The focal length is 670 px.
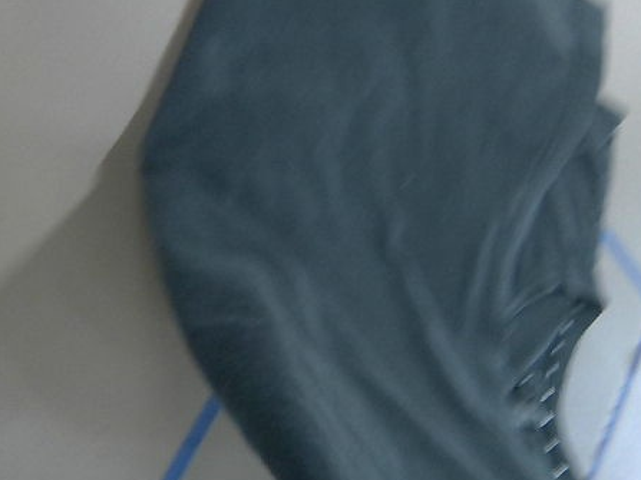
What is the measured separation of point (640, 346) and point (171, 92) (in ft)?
1.601

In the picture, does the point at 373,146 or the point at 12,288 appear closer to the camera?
the point at 12,288

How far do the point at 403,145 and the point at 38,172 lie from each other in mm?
215

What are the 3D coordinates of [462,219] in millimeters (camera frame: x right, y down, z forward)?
(94, -13, 445)

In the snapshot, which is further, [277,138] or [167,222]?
[277,138]

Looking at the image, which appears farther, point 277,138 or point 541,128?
point 541,128

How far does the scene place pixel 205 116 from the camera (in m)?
0.336

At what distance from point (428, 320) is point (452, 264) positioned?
0.042 meters

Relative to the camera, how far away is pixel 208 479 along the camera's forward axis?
351 millimetres

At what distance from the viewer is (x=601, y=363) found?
565mm

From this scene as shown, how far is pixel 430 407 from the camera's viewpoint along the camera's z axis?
0.419 m

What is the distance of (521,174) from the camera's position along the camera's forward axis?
47.3cm

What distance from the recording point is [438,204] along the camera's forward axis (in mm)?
434

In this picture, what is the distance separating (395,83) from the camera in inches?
16.09

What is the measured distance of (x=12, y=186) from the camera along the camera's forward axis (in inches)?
11.44

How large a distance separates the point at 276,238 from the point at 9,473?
16.7 cm

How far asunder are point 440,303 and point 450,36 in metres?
0.172

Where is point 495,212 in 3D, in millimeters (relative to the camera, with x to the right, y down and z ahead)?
(120, -19, 460)

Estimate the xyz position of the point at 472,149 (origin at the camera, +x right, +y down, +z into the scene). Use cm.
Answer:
(10.2, -6.1, 45.1)

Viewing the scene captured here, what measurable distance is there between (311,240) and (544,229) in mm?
213

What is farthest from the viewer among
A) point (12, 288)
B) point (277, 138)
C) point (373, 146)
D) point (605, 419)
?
point (605, 419)

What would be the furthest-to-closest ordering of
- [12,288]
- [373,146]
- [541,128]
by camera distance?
[541,128] → [373,146] → [12,288]

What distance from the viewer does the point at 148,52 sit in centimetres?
32.5
